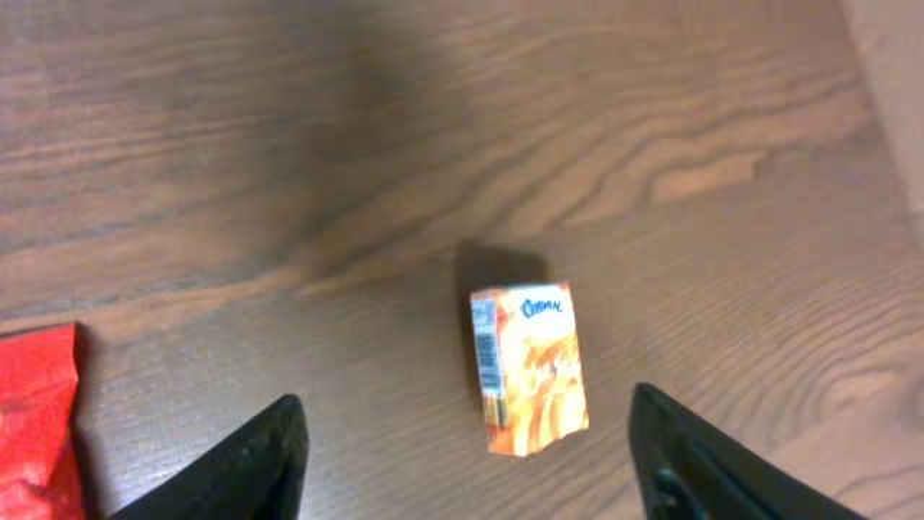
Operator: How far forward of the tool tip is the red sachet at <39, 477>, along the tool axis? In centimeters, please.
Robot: The red sachet at <39, 477> is 4.1 cm ahead.
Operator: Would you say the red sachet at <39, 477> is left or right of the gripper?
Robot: Going by the photo, left.
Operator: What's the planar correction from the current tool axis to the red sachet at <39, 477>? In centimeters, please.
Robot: Move the gripper 14.3 cm to the left and 6.3 cm down.
